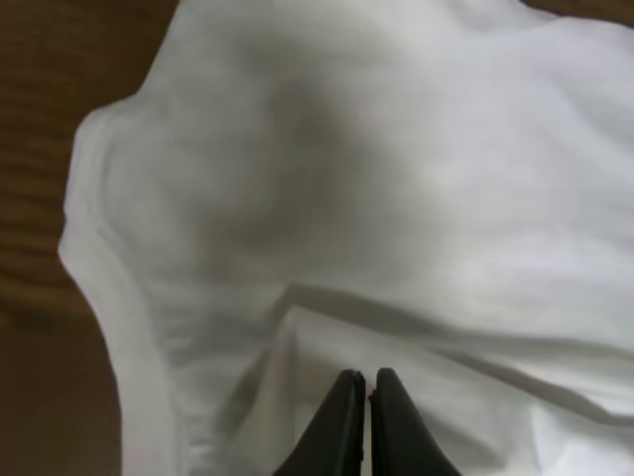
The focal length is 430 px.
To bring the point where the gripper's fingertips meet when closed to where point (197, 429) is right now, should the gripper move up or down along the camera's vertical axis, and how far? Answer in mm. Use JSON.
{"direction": "down", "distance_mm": 43}

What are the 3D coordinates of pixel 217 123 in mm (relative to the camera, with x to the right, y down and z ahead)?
(-45, -53, 203)

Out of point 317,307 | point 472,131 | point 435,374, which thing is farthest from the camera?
point 472,131

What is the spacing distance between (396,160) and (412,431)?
163mm

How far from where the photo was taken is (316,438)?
6.4cm

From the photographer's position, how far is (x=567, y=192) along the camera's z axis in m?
0.219

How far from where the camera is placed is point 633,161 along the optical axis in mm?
229

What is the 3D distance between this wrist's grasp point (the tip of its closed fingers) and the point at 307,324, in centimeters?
9.7

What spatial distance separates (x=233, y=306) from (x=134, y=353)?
4.3 centimetres

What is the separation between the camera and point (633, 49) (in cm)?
24.0

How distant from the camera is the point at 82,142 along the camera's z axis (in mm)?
194

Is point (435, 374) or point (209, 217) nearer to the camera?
point (435, 374)

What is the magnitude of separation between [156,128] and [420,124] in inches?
4.95

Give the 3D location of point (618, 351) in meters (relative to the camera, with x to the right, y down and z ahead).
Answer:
(0.157, 0.059, 0.206)

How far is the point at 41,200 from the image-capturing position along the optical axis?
0.617 ft

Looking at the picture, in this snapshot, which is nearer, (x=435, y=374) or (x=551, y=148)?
(x=435, y=374)

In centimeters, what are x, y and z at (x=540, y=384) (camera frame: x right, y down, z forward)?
(10.9, 7.2, 19.8)

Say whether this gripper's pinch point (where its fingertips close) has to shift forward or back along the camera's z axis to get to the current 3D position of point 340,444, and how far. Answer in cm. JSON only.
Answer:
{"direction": "back", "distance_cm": 3.3}

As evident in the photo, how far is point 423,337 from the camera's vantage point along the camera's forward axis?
0.196m

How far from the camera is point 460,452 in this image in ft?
0.540

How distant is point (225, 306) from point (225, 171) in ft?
0.198

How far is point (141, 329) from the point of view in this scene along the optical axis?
0.183m

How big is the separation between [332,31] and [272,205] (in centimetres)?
9.6

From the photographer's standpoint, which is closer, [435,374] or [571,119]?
[435,374]

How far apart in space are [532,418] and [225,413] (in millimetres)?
127

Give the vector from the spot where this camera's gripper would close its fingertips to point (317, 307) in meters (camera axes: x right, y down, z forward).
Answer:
(-0.008, -0.003, 0.098)

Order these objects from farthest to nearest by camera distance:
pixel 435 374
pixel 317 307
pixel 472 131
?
pixel 472 131, pixel 317 307, pixel 435 374
